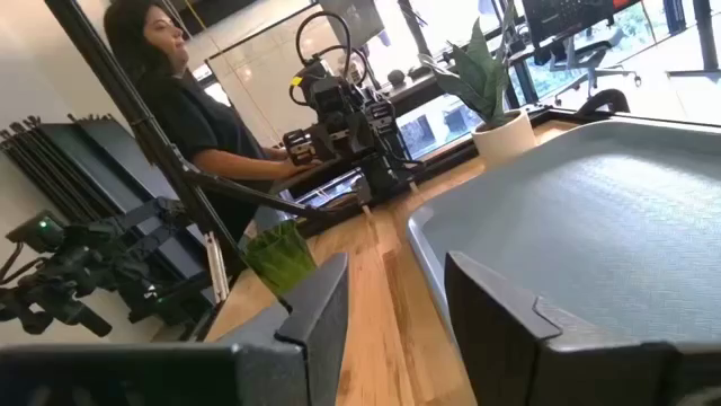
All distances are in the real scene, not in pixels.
Euclidean distance the spot at pixel <572, 137> to the spot at pixel <188, 211>: 0.73 metres
the spot at pixel <188, 211> depth estimate: 0.76 metres
est. distance the spot at pixel <541, 85> to the spot at pixel <425, 226>: 3.42 metres
the spot at pixel <125, 166> depth: 2.86 metres
farther target (the spot at pixel <541, 85>, the spot at pixel <572, 137>): the spot at pixel <541, 85>
estimated depth of the spot at pixel <677, 56>: 3.06 metres
distance from the spot at pixel <677, 56> to the spot at pixel <266, 52>: 3.51 metres
the spot at pixel <425, 226> depth: 0.57 metres
